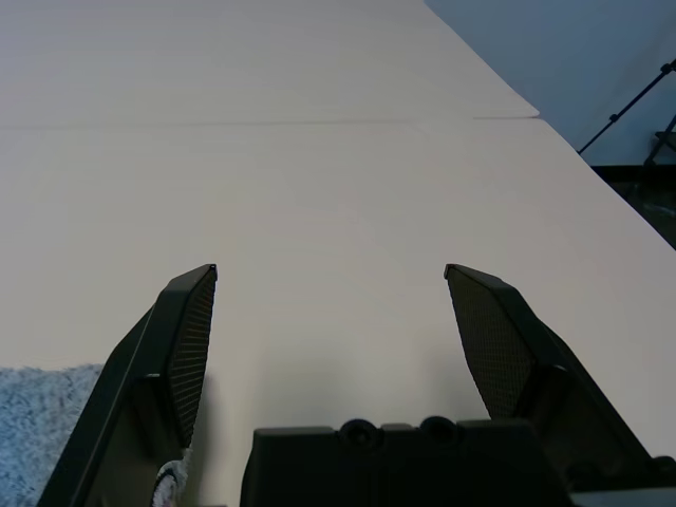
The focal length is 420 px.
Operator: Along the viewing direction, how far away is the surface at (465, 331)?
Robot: 12.2 cm
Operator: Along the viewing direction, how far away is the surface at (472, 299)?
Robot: 11.6 cm
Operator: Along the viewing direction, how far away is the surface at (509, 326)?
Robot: 9.7 cm
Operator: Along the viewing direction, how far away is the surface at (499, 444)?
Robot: 6.4 cm
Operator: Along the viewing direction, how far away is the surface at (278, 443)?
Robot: 6.3 cm
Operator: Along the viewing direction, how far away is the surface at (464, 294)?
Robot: 12.2 cm
